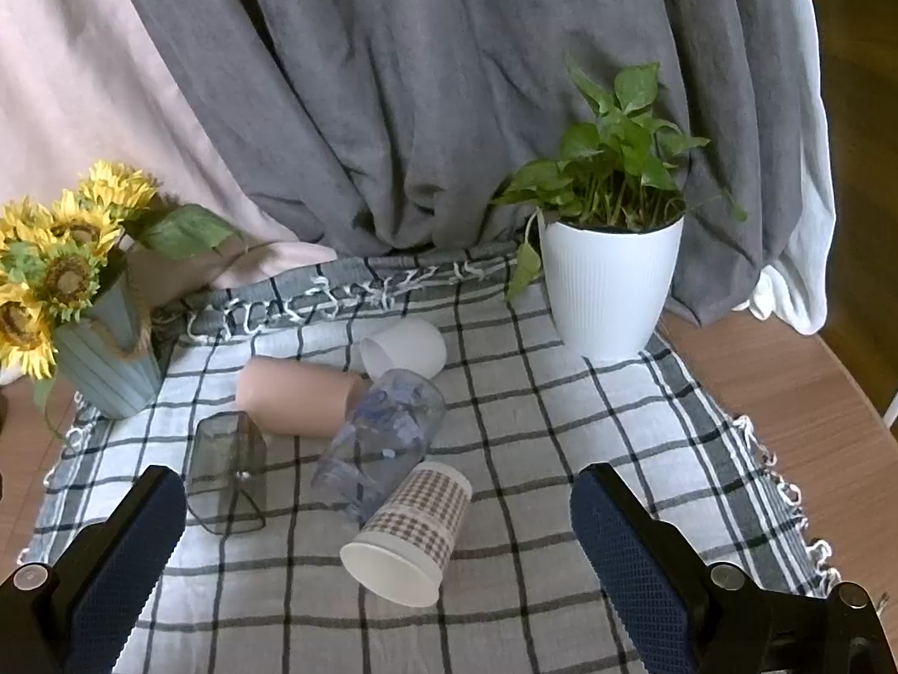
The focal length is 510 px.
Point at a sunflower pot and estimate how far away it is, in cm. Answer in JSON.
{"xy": [104, 354], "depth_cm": 49.2}
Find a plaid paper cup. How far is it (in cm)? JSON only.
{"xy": [400, 554], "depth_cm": 29.9}
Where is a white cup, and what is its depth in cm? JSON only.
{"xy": [413, 344], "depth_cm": 46.9}
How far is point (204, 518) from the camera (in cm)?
42.4
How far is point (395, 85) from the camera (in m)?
0.493
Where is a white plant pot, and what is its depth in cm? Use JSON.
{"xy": [607, 284], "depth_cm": 41.0}
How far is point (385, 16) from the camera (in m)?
0.451
